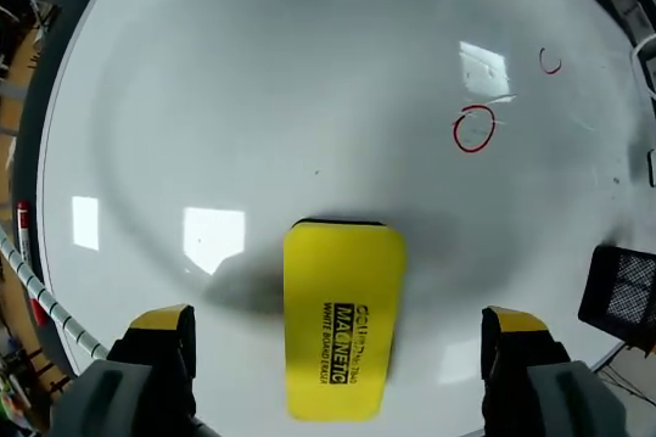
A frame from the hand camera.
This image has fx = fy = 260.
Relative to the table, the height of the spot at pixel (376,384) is 1.0 in.
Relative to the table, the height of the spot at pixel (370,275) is 1.0 in.
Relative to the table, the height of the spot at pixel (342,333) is 1.0 in.
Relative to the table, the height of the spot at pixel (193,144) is 0.0 in.
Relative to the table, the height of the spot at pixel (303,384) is 1.0 in.
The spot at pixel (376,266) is 1.0 in above the table.
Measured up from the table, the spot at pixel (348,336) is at 1.0 in.
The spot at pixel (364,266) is 1.0 in above the table.
